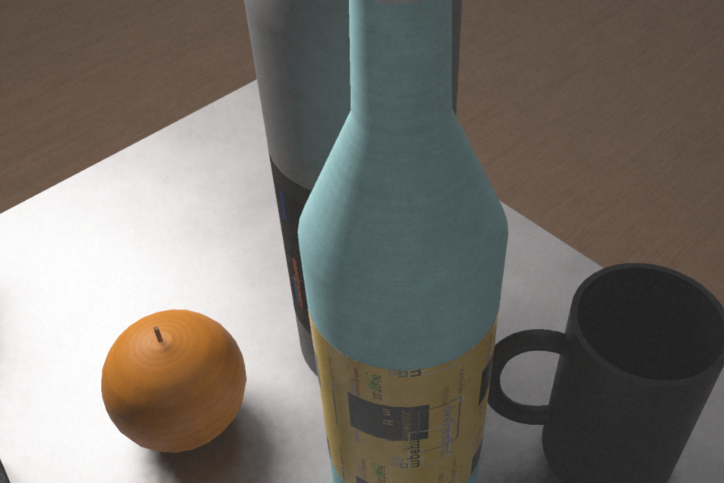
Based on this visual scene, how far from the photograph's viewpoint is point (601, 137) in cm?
169.2

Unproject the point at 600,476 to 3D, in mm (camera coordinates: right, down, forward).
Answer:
(116, 114, 395)

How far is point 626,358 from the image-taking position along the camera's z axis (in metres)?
0.428

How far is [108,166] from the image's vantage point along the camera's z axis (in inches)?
24.10

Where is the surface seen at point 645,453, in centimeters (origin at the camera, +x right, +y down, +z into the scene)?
(13.0, 9.8, 37.3)

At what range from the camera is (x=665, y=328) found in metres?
0.399

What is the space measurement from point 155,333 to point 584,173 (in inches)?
52.99

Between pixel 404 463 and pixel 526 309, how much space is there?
0.186m

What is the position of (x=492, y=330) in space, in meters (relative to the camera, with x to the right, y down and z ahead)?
(0.050, 0.034, 0.309)

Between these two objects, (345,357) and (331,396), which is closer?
(345,357)

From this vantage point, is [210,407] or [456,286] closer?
[456,286]

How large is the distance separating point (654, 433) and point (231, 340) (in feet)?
0.702

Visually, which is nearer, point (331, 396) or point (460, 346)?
point (460, 346)

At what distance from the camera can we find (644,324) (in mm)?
405

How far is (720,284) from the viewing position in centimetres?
140.8

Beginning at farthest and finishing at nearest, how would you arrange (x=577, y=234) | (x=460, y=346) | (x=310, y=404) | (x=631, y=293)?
1. (x=577, y=234)
2. (x=310, y=404)
3. (x=631, y=293)
4. (x=460, y=346)

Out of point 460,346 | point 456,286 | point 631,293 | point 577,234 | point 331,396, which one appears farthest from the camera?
point 577,234

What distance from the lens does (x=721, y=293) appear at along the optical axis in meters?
1.394

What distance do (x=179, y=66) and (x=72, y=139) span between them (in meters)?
0.329

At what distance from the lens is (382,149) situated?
248 millimetres

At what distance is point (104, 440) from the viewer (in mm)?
451

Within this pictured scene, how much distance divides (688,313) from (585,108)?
1457 mm

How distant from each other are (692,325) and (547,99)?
4.834 ft
